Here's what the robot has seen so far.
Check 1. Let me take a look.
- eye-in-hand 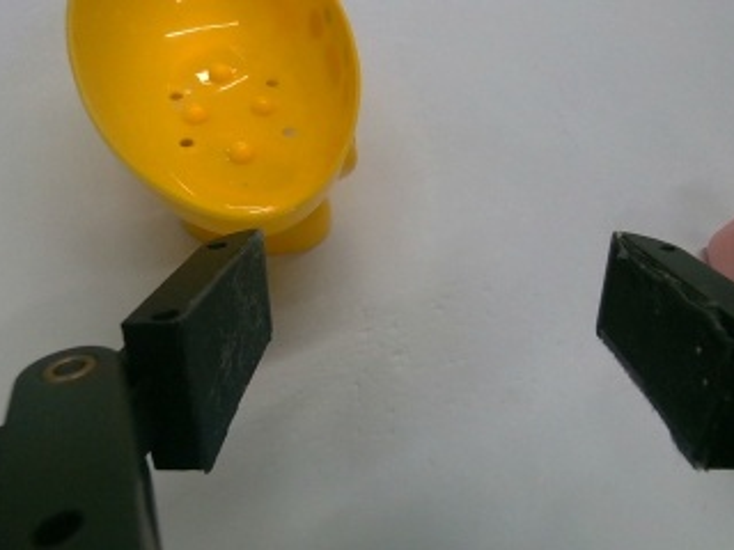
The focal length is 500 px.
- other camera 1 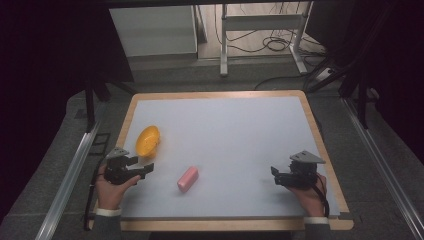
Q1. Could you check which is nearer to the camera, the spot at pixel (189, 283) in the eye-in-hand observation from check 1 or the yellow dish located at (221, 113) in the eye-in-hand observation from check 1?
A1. I'd say the spot at pixel (189, 283) in the eye-in-hand observation from check 1.

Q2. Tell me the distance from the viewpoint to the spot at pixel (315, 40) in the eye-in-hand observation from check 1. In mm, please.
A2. 166 mm from the camera.

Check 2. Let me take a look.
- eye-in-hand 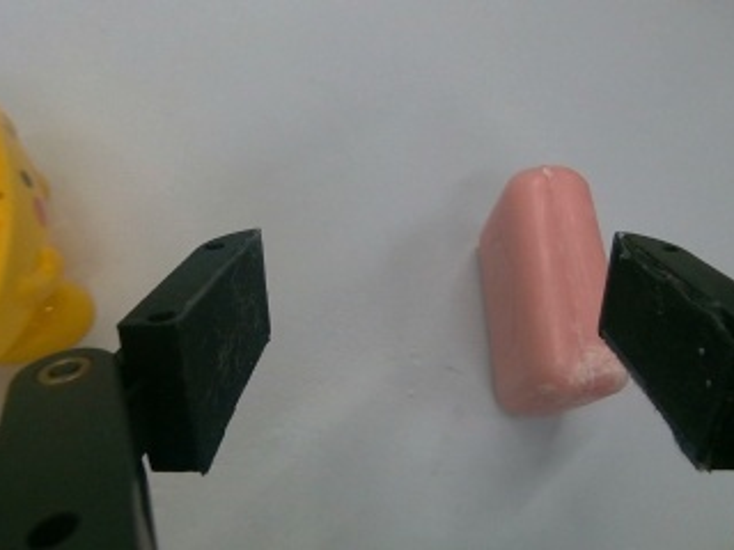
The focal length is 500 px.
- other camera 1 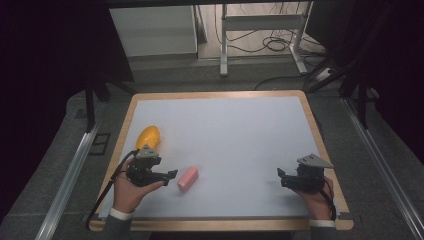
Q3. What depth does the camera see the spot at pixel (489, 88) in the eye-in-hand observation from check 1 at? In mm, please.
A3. The depth is 226 mm.

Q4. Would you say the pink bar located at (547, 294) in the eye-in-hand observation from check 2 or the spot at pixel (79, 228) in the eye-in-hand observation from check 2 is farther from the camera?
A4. The farther one is the spot at pixel (79, 228) in the eye-in-hand observation from check 2.

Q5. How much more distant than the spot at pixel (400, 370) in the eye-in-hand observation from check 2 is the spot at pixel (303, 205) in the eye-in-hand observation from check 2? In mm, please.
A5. That's about 28 mm.

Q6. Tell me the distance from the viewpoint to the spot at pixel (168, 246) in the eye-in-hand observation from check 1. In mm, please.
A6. Maybe 162 mm.

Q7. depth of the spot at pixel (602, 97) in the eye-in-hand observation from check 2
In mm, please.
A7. That's 245 mm.

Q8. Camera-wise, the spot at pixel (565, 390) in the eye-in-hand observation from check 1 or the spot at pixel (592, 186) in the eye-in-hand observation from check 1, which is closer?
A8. That's the spot at pixel (565, 390) in the eye-in-hand observation from check 1.

